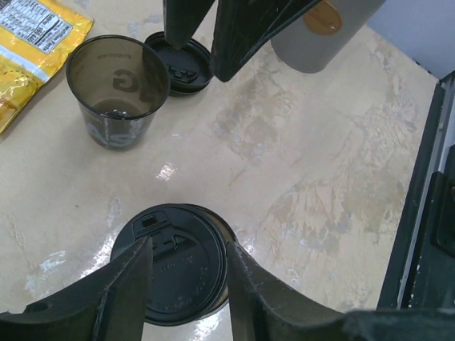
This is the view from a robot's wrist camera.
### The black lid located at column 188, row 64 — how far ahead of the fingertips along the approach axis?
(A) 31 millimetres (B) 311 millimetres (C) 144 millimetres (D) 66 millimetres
(B) 311 millimetres

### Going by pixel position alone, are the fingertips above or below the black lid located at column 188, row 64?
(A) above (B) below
(B) below

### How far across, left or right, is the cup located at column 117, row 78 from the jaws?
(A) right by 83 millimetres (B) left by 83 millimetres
(B) left by 83 millimetres

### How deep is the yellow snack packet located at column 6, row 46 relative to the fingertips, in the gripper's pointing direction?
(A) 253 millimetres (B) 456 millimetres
(A) 253 millimetres

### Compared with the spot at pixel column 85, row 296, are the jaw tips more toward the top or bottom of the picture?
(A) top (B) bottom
(A) top

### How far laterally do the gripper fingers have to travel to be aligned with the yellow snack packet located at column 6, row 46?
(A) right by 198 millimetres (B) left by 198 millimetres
(B) left by 198 millimetres

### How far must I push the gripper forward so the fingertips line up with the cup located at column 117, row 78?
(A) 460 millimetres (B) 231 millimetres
(B) 231 millimetres

